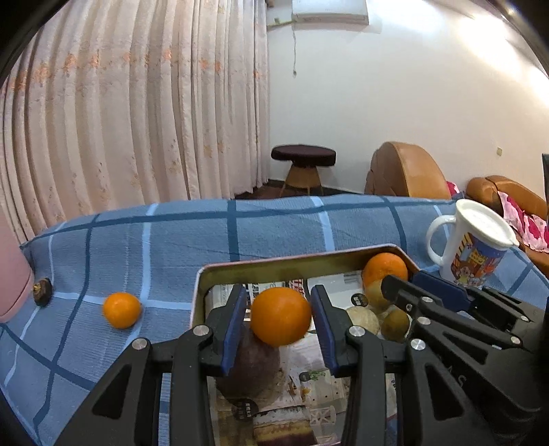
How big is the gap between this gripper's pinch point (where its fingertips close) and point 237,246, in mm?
108

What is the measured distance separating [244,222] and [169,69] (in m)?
1.249

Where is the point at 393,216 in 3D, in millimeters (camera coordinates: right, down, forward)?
(157, -27, 251)

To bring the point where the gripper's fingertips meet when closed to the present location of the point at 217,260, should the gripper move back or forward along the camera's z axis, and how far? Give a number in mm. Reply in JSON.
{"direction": "forward", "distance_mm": 91}

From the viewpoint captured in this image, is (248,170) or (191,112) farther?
(248,170)

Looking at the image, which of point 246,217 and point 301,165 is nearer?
point 246,217

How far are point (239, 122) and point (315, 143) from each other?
36.64 inches

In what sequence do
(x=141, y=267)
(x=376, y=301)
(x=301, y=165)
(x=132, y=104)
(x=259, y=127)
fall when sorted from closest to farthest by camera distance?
(x=376, y=301) < (x=141, y=267) < (x=132, y=104) < (x=301, y=165) < (x=259, y=127)

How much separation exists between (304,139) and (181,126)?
152.2 centimetres

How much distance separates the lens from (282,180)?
8.310 ft

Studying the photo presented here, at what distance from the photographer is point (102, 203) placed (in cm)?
79.1

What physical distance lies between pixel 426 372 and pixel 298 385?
106 mm

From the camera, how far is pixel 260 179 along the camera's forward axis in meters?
2.367

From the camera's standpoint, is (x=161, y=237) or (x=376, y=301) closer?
(x=376, y=301)

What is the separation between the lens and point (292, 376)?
13.5 centimetres

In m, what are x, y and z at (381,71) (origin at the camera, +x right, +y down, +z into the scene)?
(1.095, -1.718, 1.490)

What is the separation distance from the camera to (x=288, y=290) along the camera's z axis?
0.358 ft

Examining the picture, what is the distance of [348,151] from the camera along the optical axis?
7.057 feet

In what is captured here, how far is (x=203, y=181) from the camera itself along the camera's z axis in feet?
4.819

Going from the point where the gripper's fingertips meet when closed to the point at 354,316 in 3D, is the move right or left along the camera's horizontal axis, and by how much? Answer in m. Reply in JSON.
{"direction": "right", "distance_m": 0.061}

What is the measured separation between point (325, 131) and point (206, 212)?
2298 mm

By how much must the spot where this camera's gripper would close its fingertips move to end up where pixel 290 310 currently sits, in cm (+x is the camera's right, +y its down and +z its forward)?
(0.7, 0.1, -3.2)

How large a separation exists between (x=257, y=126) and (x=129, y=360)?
230.6cm

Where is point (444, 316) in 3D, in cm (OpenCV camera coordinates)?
(8.2, 3.9, 7.4)

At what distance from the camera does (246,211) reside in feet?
0.800

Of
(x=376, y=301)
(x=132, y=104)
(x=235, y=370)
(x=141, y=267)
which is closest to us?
(x=235, y=370)

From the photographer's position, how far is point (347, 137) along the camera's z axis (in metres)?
2.071
